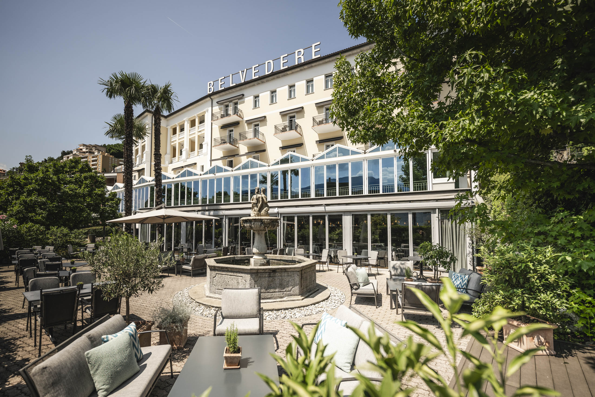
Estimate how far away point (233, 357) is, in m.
3.342
